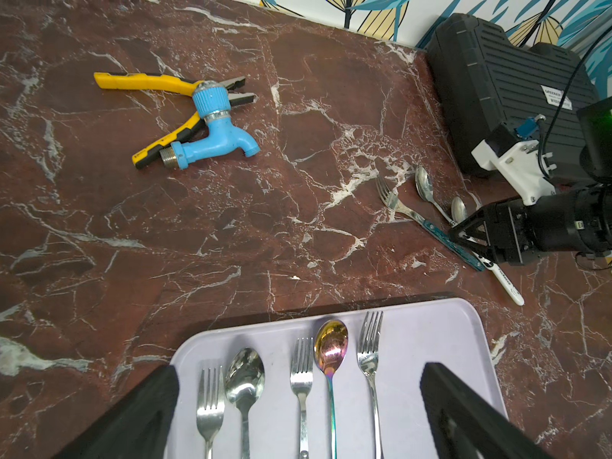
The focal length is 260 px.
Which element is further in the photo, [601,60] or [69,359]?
[601,60]

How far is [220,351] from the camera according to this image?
0.251 m

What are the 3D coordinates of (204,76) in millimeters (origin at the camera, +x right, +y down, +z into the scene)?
(-136, -190, 338)

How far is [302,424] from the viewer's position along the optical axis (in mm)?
254

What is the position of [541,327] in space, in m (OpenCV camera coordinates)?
(0.364, 0.142, 0.409)

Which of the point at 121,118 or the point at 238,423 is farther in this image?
the point at 121,118

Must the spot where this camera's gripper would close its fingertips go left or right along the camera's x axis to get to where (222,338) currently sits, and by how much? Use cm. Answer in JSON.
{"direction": "left", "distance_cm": 8.1}

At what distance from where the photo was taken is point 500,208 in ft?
0.949

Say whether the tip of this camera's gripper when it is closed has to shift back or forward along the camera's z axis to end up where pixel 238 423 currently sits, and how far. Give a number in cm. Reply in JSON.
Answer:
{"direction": "forward", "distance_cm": 14.3}

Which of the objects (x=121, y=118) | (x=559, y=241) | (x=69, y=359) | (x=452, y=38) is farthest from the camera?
(x=452, y=38)

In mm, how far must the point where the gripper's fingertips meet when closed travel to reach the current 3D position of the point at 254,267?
202

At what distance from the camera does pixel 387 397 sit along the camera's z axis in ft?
0.959

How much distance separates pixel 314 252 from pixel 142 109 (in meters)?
0.259

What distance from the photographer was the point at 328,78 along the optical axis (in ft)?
1.357

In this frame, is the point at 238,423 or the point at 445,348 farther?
the point at 445,348

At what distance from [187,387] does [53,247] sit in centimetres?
17.4

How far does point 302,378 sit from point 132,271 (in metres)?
0.199

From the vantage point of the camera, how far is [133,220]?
261 mm

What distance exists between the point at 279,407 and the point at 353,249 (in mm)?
186

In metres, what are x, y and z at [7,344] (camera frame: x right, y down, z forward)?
(-0.244, 0.088, 0.204)

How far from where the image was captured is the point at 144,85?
29.8 cm

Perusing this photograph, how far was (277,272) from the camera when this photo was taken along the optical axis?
0.296 metres

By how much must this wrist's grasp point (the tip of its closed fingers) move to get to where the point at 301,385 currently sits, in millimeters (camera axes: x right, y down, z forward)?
(-2, 100, 170)

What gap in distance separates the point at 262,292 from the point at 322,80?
321 mm

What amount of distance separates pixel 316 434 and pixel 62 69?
0.458 metres

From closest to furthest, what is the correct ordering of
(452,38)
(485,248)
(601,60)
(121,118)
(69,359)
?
(69,359), (121,118), (485,248), (452,38), (601,60)

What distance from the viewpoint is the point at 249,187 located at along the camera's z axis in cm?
31.4
